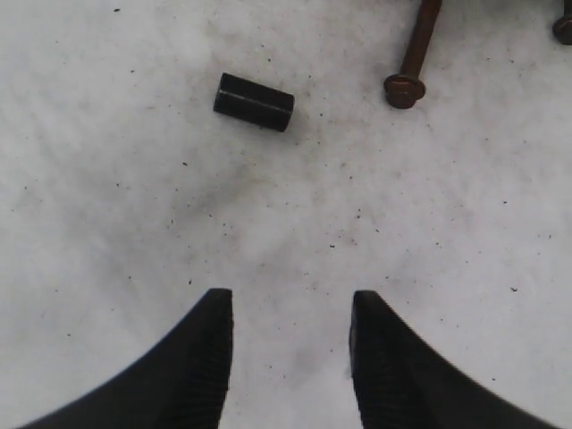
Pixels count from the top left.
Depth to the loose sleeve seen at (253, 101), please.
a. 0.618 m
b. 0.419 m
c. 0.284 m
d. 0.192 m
d. 0.192 m
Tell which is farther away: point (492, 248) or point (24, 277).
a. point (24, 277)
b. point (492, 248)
b. point (492, 248)
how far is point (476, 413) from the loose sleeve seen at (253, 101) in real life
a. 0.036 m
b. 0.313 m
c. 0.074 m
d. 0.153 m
d. 0.153 m
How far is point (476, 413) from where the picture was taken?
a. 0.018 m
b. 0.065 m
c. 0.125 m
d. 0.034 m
b. 0.065 m
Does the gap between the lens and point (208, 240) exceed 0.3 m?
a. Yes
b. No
b. No
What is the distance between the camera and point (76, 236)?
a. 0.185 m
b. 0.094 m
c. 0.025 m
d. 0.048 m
a. 0.185 m
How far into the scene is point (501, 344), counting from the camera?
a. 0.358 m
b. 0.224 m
b. 0.224 m
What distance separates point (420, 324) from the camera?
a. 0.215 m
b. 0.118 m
a. 0.215 m
